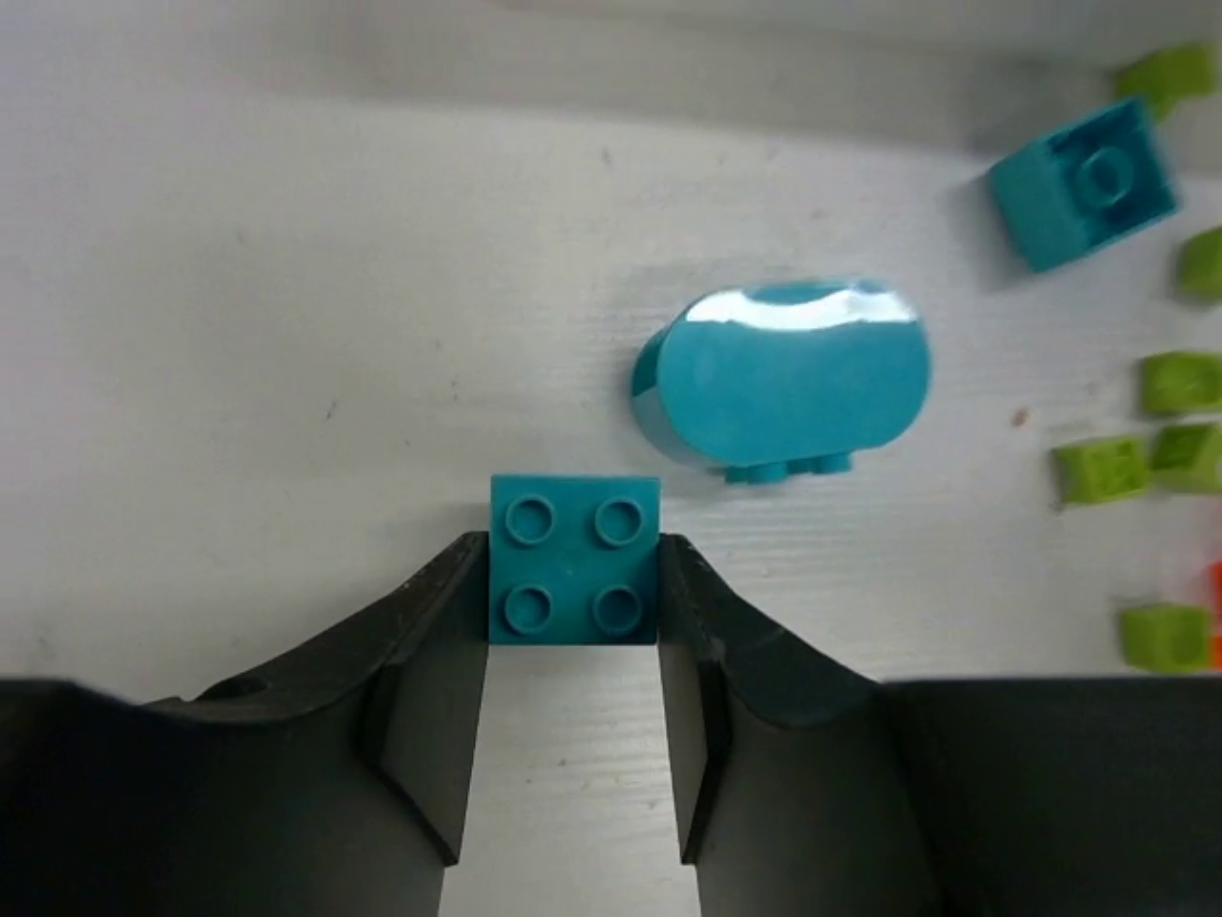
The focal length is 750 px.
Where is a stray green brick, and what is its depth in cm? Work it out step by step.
Location: (1177, 75)
Edge pixels: (1155, 52), (1179, 100)
Apparent size = sqrt((1179 - 1155)^2 + (100 - 52)^2) = 54 px
Actual size: about 1.4 cm
Depth = focal length * actual size / apparent size = 750 * 1.4 / 54 = 19.4 cm
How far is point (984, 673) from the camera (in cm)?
20.2
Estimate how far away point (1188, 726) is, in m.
0.032
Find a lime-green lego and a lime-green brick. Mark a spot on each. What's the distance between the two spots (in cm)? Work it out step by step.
Lime-green lego: pixel (1100, 469), depth: about 19.6 cm
Lime-green brick: pixel (1180, 381), depth: about 20.2 cm
Difference across the image: about 3.6 cm
Depth difference = 20.2 - 19.6 = 0.6 cm
Distance = sqrt(difference across the image^2 + depth difference^2) = sqrt(3.6^2 + 0.6^2) = 3.6 cm
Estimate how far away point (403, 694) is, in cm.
8.1
